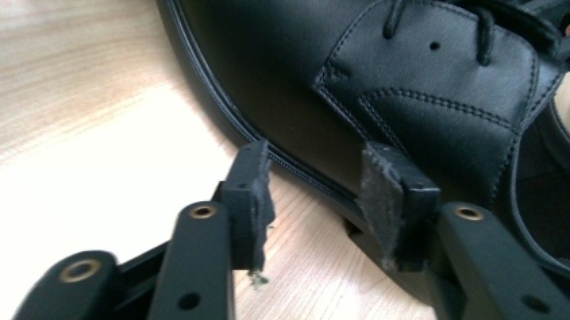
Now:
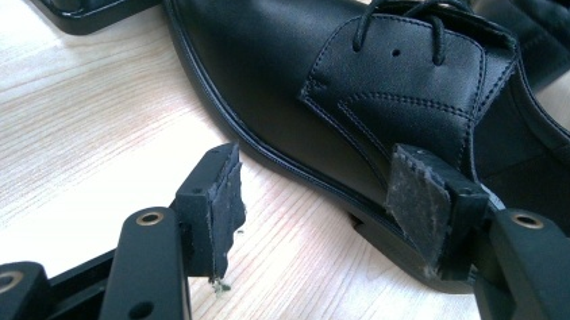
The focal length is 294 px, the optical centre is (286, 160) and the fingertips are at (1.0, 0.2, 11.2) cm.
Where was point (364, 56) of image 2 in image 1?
[395, 45]
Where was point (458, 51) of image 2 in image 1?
[507, 52]
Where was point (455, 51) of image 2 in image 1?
[504, 52]
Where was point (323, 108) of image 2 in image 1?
[340, 102]
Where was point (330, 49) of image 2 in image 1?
[355, 32]
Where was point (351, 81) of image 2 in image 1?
[378, 74]
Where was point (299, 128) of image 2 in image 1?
[306, 123]
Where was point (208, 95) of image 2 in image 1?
[197, 71]
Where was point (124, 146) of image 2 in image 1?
[88, 124]
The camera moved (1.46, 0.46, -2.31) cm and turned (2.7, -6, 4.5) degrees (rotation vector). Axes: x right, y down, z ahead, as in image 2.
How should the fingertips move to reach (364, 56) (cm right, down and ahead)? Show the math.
Same point in image 1: (395, 45)
Lens distortion: small
Corrected for the turn = (395, 45) rotated by (-2.7, 6, -4.5) degrees = (420, 46)
Disparity in x = 420 - 364 = 56 px
Pixels from centre = 420 - 286 = 134 px
Depth = (focal length · move right - pixels from centre · move ahead) / disparity = (294 · 1.46 - 134 · (-2.31)) / 56 = (429.24 - (-309.54)) / 56 = 738.78 / 56 = 13.2 cm
Right of the camera = (x - centre x) · depth / focal length = (364 - 286) · 13.2 / 294 = 3.5 cm
Down from the camera = (y - centre y) · depth / focal length = (56 - 160) · 13.2 / 294 = -4.7 cm
Offset = (right, down, depth) - fingertips = (3.5, -4.7, 13.2) - (1.0, 0.2, 11.2) = (2.5, -4.9, 2.0) cm
Would the fingertips close on that exact spot? no
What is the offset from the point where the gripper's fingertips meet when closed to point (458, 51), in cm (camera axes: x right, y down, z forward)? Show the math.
Same point in image 1: (507, 52)
Lens distortion: small
Corrected for the turn = (507, 52) rotated by (-2.7, 6, -4.5) degrees = (545, 39)
Disparity in x = 545 - 458 = 87 px
Pixels from centre = 545 - 286 = 259 px
Depth = (focal length · move right - pixels from centre · move ahead) / disparity = (294 · 1.46 - 259 · (-2.31)) / 87 = (429.24 - (-598.29)) / 87 = 1027.53 / 87 = 11.8 cm
Right of the camera = (x - centre x) · depth / focal length = (458 - 286) · 11.8 / 294 = 6.9 cm
Down from the camera = (y - centre y) · depth / focal length = (51 - 160) · 11.8 / 294 = -4.4 cm
Offset = (right, down, depth) - fingertips = (6.9, -4.4, 11.8) - (1.0, 0.2, 11.2) = (5.9, -4.6, 0.6) cm
Would the fingertips close on that exact spot? no
